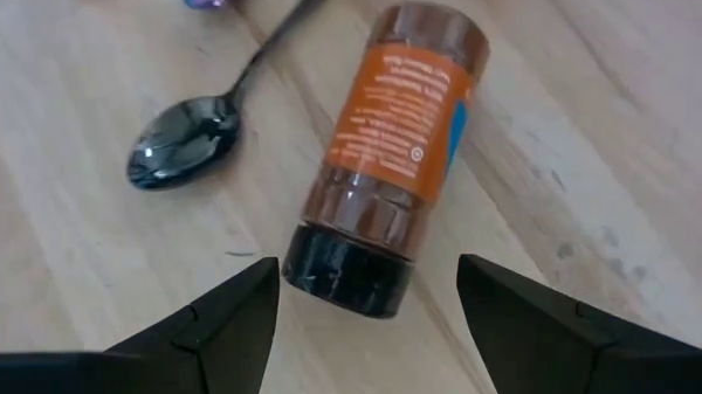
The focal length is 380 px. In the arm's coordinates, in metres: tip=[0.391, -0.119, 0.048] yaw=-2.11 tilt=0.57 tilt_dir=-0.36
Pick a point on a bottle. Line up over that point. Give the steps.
Bottle: at (376, 191)
Where the gripper would land: (366, 268)
Error right in the picture ≈ 0.004 m
Error up in the picture ≈ 0.023 m
Picture right, in the arm's axes = (cos(yaw), sin(yaw)) = (cos(-2.11), sin(-2.11)) = (-0.513, -0.858)
Picture up, in the arm's axes = (-sin(yaw), cos(yaw)) = (0.858, -0.513)
Move = error right × picture right + error up × picture up = 0.004 × (-0.513, -0.858) + 0.023 × (0.858, -0.513) = (0.018, -0.015) m
Goal = tip + move = (0.391, -0.119) + (0.018, -0.015) = (0.409, -0.134) m
Length of the move = √(0.018² + (-0.015)²) = 0.023 m
Lined up before the move (within 0.02 m)? 0.023 ≥ 0.02, so no
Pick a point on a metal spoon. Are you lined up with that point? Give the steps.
Metal spoon: at (188, 138)
Where the gripper would land: (366, 268)
Error right in the picture ≈ -0.072 m
Error up in the picture ≈ 0.054 m
Picture right, in the arm's axes = (cos(yaw), sin(yaw)) = (cos(-2.11), sin(-2.11)) = (-0.513, -0.858)
Picture up, in the arm's axes = (-sin(yaw), cos(yaw)) = (0.858, -0.513)
Move = error right × picture right + error up × picture up = -0.072 × (-0.513, -0.858) + 0.054 × (0.858, -0.513) = (0.083, 0.034) m
Goal = tip + move = (0.391, -0.119) + (0.083, 0.034) = (0.474, -0.085) m
Length of the move = √(0.083² + 0.034²) = 0.090 m
Lined up (within 0.02 m)? 0.090 ≥ 0.02, so no
